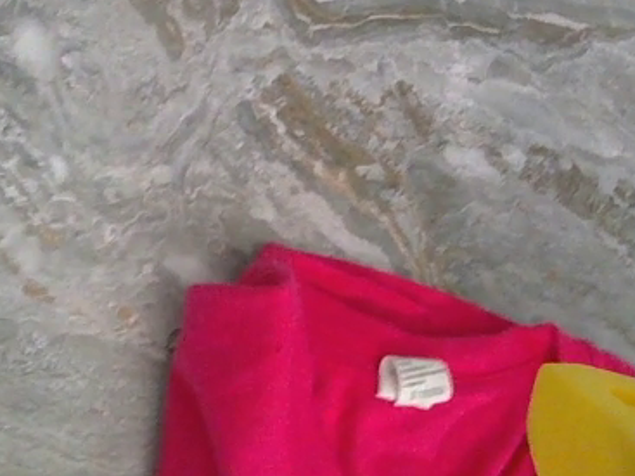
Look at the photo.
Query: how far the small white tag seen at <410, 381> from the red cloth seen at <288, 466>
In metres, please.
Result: 0.06 metres
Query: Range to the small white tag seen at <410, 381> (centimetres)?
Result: 27 centimetres
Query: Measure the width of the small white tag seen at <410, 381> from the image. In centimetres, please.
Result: 2 centimetres
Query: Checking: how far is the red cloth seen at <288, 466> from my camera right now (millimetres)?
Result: 235 millimetres
